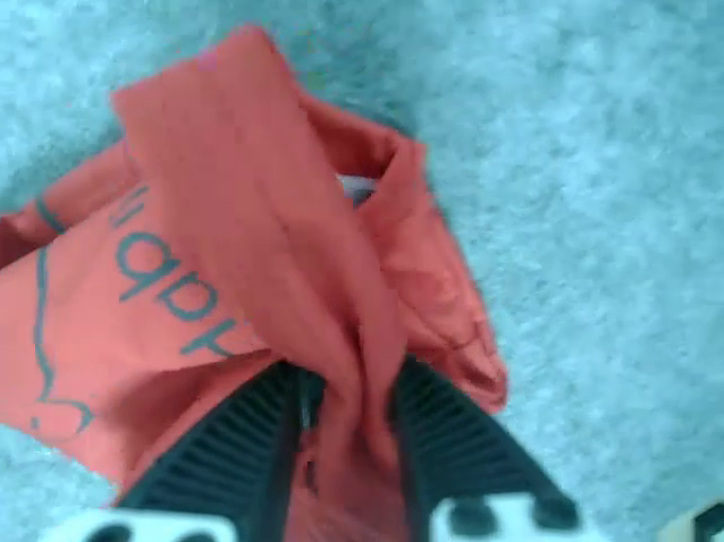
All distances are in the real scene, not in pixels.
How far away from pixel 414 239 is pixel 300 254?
45 mm

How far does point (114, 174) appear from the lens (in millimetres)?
142

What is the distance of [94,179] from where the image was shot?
14.3cm

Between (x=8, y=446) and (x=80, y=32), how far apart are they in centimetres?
15.4

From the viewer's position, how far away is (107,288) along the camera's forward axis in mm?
119

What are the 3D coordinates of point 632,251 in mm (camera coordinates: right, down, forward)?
(91, -7, 174)

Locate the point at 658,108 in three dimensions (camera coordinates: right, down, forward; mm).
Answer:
(92, -50, 159)

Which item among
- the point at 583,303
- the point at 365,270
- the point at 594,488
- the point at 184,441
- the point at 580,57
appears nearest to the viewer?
the point at 184,441

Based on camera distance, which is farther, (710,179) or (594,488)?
(594,488)

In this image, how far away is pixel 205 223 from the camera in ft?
0.374

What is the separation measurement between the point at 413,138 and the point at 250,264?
74 mm

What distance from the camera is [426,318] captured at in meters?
0.158

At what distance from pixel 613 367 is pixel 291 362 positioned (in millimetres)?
126

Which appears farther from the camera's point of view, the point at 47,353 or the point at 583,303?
the point at 583,303

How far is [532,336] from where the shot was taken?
184mm

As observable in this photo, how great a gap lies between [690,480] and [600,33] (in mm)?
173

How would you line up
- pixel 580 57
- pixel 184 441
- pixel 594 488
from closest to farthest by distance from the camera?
pixel 184 441, pixel 580 57, pixel 594 488

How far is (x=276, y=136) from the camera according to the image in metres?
0.110

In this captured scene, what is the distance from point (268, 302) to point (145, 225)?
0.033 m

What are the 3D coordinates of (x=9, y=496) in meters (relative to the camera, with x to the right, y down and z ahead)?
(-0.142, 0.091, 0.204)

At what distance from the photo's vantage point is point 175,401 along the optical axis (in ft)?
0.436

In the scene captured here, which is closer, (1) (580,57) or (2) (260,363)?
(2) (260,363)

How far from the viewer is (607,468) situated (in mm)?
202
